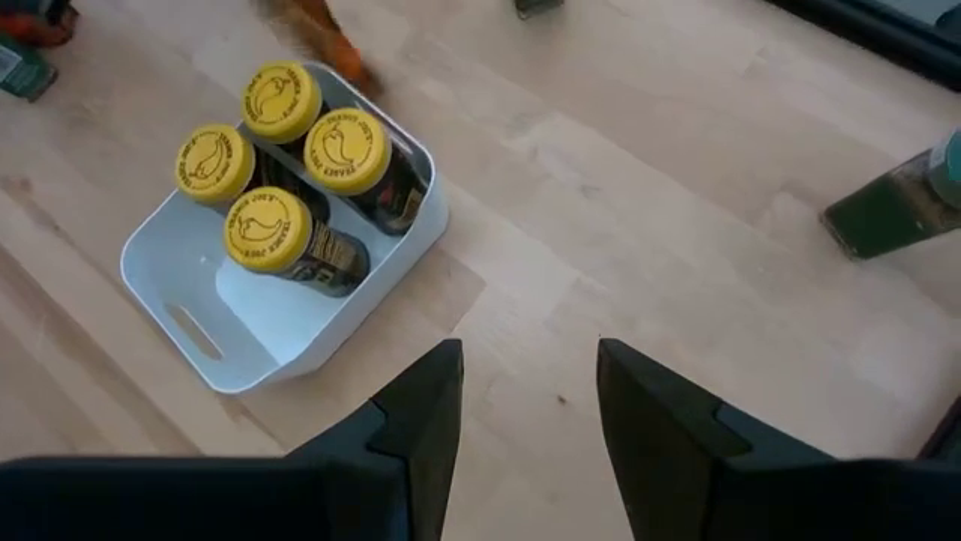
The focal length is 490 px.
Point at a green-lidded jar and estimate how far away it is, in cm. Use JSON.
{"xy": [903, 211], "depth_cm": 26.4}
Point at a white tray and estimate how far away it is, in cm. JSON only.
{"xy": [275, 328], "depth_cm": 37.6}
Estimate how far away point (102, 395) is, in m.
0.392
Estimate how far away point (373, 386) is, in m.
0.359
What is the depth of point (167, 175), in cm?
42.2
